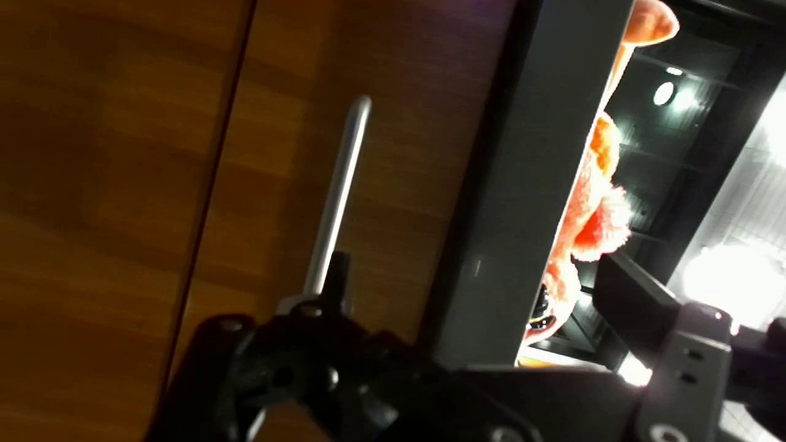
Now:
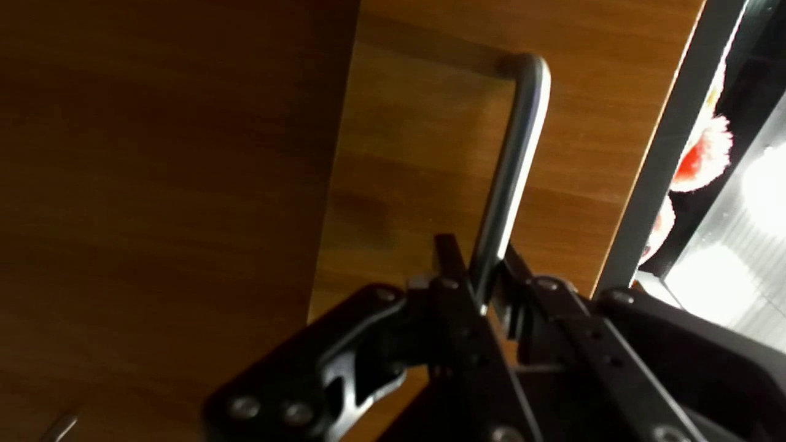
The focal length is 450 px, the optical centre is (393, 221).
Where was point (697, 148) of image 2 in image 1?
[597, 216]
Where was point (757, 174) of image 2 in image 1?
[697, 272]
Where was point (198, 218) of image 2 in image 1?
[31, 250]
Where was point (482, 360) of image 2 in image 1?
on the gripper
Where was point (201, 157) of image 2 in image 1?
[41, 179]
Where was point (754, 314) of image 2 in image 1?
hidden
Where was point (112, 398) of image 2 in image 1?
out of view
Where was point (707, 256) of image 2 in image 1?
hidden
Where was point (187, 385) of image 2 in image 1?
out of view
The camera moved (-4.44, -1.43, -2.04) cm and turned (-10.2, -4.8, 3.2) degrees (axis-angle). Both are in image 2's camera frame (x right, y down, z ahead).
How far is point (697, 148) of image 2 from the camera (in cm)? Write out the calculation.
In image 1: (597, 216)
Lens distortion: small
With the camera's turn undone = (597, 216) rotated by (10.2, 4.8, -3.2) degrees = (646, 119)
Shift in x = 646 - 697 = -51 px
Pixels from centre = 646 - 393 = 253 px
Depth = (focal length * move right - pixels from centre * move ahead) / shift = (450 * (-4.44) - 253 * (-2.04)) / (-51) = (-1998 - (-516.12)) / (-51) = -1481.88 / (-51) = 29.1 cm
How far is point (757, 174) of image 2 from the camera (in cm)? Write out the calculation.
In image 1: (697, 272)
Lens distortion: small
With the camera's turn undone = (697, 272) rotated by (10.2, 4.8, -3.2) degrees = (755, 173)
Shift in x = 755 - 757 = -2 px, too small to triangulate
Depth: about 533.6 cm
